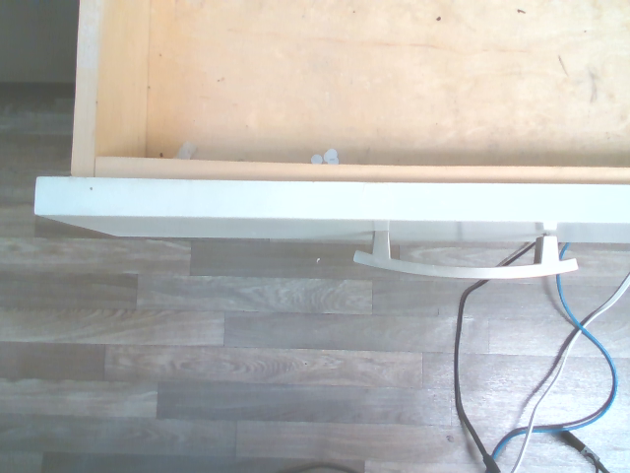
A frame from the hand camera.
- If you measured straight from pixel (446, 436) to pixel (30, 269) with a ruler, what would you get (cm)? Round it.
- 84 cm
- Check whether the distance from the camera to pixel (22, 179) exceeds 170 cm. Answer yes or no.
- no
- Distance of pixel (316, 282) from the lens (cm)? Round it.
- 114 cm
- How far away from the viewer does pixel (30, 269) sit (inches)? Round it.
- 45 in
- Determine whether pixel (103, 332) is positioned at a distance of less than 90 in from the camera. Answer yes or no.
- yes
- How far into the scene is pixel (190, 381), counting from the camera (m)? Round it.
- 1.12 m
